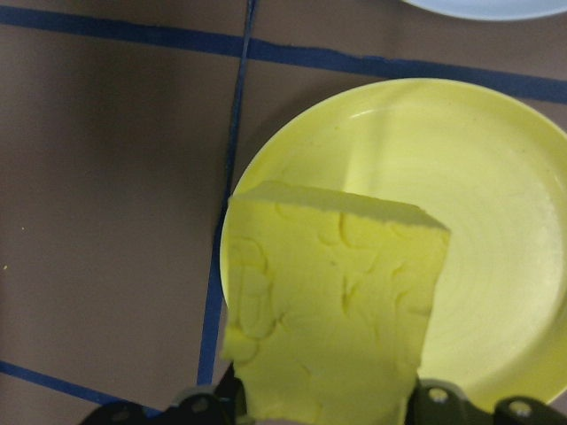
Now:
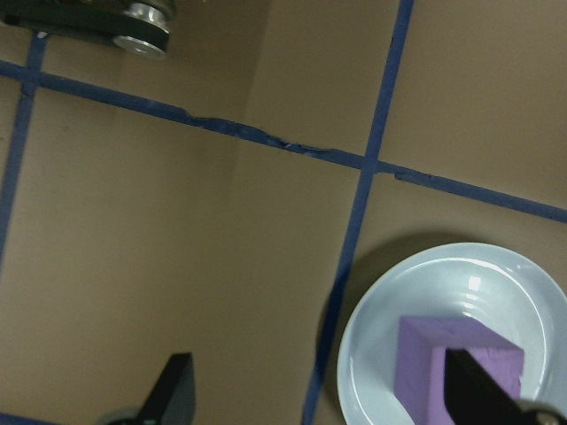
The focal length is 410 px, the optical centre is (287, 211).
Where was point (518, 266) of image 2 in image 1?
out of view
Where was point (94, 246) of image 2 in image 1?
out of view
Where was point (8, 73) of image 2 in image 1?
out of view
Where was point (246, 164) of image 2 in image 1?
out of view
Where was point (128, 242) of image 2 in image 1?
out of view
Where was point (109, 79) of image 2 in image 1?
out of view
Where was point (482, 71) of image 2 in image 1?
out of view
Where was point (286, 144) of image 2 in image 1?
out of view
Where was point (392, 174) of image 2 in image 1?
out of view
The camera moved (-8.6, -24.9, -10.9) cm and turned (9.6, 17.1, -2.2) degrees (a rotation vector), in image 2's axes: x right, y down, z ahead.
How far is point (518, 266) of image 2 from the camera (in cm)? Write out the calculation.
In image 1: out of view, so can't triangulate
Estimated depth ≈ 31.0 cm
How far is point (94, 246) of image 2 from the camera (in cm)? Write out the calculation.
In image 1: out of view, so can't triangulate
Estimated depth ≈ 29.4 cm
